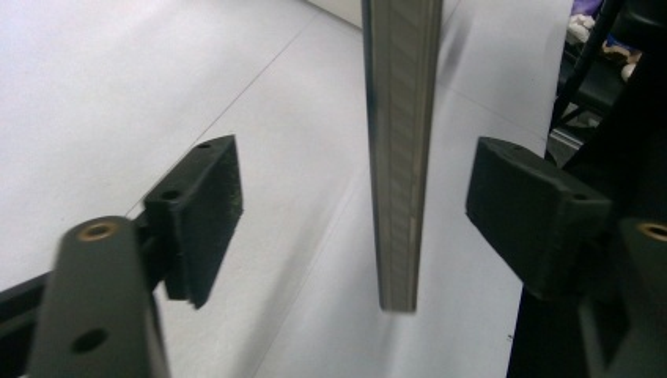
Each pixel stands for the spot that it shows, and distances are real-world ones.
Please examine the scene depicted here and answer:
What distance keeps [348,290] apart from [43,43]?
232 millimetres

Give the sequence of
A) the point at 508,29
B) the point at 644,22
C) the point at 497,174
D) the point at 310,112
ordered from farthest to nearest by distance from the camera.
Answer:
the point at 508,29
the point at 644,22
the point at 310,112
the point at 497,174

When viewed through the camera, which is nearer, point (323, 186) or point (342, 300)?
point (342, 300)

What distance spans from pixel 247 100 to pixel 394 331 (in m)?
0.158

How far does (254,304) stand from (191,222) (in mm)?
94

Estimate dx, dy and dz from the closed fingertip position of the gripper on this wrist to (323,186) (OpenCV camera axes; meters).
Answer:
(-0.011, 0.003, 0.088)

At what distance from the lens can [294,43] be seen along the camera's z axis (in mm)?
248

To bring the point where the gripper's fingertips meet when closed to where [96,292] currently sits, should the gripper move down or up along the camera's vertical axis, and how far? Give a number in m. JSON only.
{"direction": "down", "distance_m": 0.022}

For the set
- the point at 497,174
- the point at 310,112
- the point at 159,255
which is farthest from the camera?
the point at 310,112

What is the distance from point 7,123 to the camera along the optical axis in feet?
0.579

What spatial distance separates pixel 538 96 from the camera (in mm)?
279

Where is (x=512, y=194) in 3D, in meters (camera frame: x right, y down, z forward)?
(0.047, 0.001, 0.089)

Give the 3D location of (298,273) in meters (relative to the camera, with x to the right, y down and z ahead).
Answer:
(-0.018, 0.042, 0.170)

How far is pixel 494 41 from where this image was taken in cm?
30.4

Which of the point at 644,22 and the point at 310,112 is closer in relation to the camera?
the point at 310,112

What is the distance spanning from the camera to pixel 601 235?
74 millimetres

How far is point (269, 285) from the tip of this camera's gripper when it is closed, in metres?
0.084

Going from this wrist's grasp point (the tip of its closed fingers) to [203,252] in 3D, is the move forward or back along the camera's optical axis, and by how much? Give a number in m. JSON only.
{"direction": "back", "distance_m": 0.024}

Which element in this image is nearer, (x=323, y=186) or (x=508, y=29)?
(x=323, y=186)

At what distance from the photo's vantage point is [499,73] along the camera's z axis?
0.282 m

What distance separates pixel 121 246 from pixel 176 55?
0.628ft

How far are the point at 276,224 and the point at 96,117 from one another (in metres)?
0.117

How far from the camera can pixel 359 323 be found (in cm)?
16.5

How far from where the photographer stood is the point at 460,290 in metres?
0.183

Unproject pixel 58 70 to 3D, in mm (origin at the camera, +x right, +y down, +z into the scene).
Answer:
(-161, -70, 198)

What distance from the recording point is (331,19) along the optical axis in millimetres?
269

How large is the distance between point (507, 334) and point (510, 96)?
183 mm
